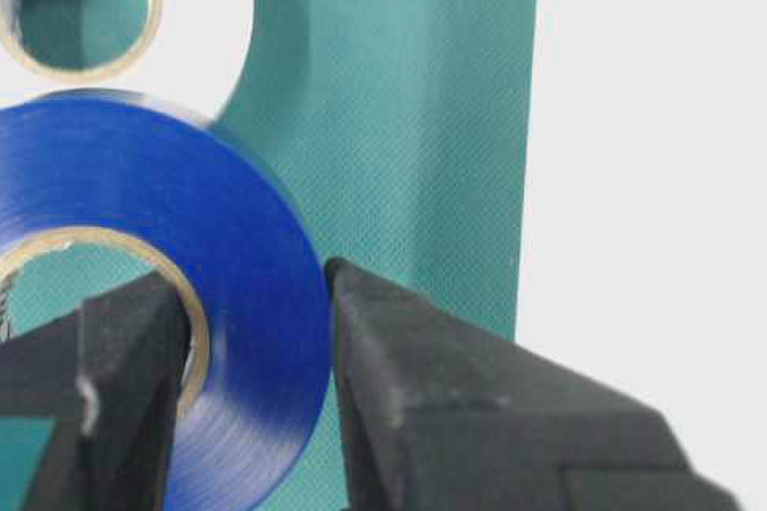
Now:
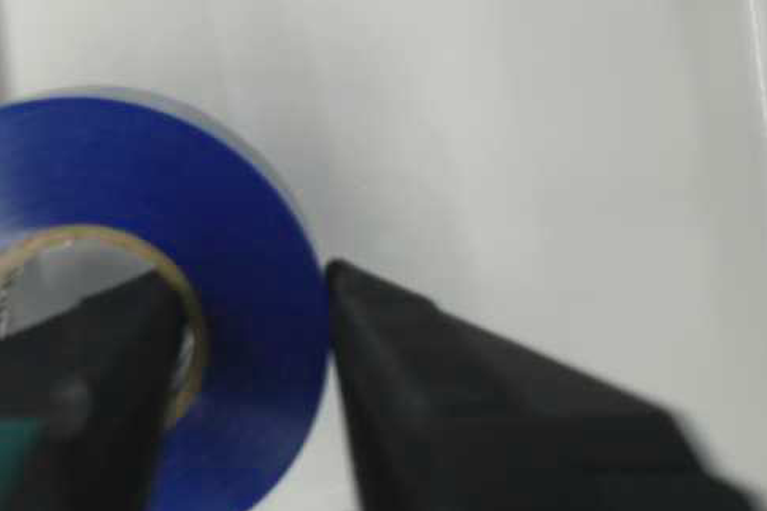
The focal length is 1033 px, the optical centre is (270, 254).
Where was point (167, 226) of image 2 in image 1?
moved
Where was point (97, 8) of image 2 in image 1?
out of view
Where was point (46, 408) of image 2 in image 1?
on the gripper
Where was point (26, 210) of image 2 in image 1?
moved
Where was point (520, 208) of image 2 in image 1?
out of view
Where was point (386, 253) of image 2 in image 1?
out of view
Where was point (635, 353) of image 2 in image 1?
out of view
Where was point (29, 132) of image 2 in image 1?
moved
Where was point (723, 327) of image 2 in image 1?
out of view
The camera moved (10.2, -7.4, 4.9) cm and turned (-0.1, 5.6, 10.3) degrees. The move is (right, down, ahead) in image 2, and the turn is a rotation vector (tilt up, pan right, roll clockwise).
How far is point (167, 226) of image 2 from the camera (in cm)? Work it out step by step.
In image 1: it moved, so can't triangulate
Depth ≈ 13.4 cm
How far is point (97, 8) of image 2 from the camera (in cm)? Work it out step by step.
In image 1: out of view, so can't triangulate
Depth ≈ 20.5 cm
